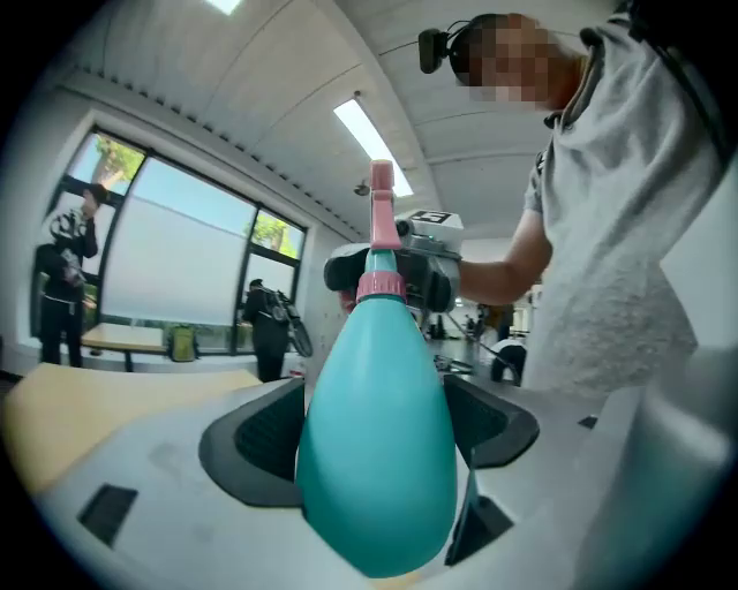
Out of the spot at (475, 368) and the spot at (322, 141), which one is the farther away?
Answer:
The spot at (475, 368) is further away.
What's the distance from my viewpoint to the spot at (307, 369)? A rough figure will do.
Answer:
It's roughly 2.3 meters from the lens.
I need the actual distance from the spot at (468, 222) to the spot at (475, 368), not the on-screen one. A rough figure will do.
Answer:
That's roughly 2.6 meters.
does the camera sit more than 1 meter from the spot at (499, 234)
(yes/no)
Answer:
yes
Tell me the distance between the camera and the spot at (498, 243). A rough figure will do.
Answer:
I'd estimate 2.8 meters.
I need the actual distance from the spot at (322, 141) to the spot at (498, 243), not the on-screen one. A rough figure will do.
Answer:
Approximately 3.3 meters.
